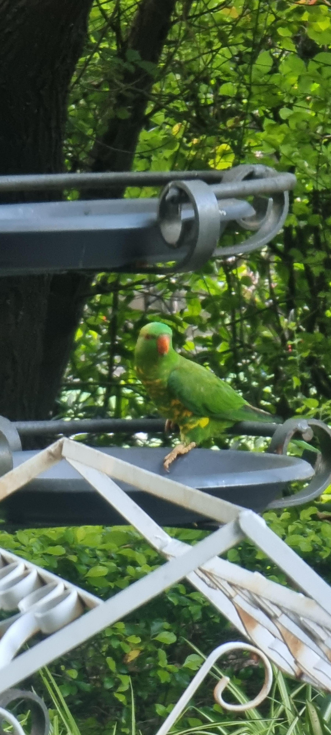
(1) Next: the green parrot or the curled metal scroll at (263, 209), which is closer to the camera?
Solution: the curled metal scroll
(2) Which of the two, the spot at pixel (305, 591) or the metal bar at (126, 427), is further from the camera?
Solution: the metal bar at (126, 427)
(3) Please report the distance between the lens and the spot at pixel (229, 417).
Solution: 1.43 m
